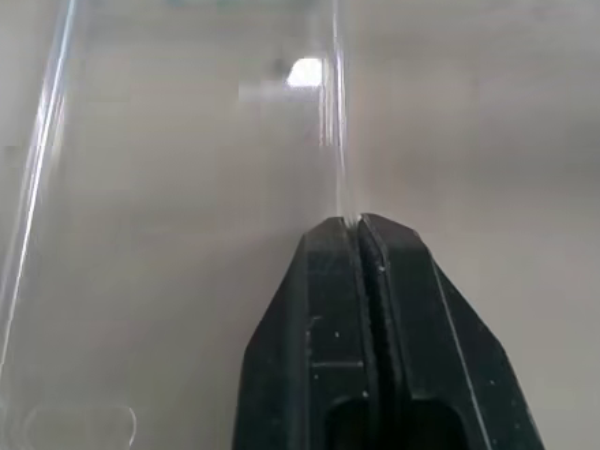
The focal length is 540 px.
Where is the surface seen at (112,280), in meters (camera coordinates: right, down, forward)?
(-0.035, 0.010, 0.102)

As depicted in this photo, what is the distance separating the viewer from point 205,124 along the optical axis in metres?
0.117

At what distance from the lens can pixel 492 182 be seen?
0.370 feet

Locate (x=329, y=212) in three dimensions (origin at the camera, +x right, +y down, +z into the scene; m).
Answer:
(0.006, -0.003, 0.111)

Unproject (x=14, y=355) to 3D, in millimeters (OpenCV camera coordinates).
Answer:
(-51, 23, 96)

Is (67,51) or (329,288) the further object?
(67,51)

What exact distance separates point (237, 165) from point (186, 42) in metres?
0.035

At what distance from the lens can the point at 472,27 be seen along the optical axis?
12.9 cm

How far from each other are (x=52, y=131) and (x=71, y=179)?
0.013 m

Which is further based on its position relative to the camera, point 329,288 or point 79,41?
point 79,41

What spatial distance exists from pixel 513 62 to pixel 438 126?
0.028 m

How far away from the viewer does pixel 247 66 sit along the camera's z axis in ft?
0.406

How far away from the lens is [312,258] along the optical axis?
7.6 cm

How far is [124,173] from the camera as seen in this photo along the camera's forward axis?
0.112m

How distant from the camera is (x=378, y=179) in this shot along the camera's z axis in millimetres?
112

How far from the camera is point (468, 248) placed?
0.106 meters

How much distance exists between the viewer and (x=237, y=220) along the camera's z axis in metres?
0.109

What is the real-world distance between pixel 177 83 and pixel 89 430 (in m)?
0.073

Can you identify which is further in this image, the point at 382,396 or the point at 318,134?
the point at 318,134
